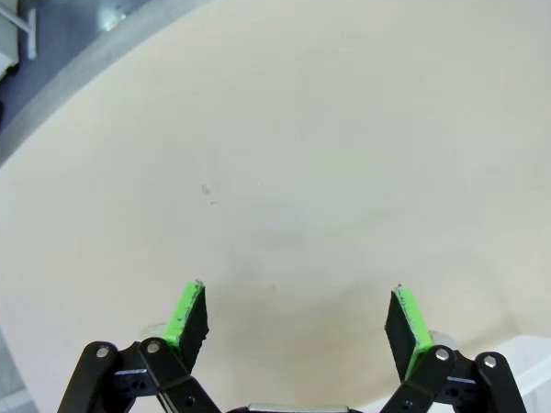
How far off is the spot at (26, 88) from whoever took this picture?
129.4 centimetres.
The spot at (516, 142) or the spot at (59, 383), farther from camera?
It's the spot at (59, 383).
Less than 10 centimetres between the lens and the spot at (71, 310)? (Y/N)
N
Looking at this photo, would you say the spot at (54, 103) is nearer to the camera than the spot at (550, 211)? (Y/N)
N
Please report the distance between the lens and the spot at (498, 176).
22.3 centimetres.
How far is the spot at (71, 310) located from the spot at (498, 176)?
About 39.6 centimetres.
